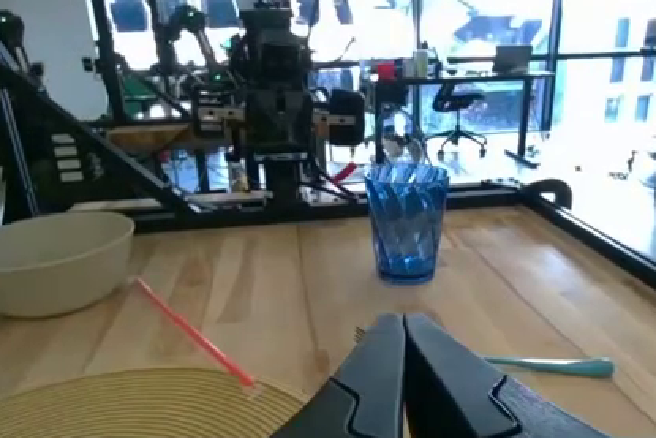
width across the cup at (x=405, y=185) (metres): 0.071
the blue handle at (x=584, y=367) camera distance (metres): 0.397
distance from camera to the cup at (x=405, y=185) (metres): 0.512
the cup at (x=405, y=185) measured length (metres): 0.132
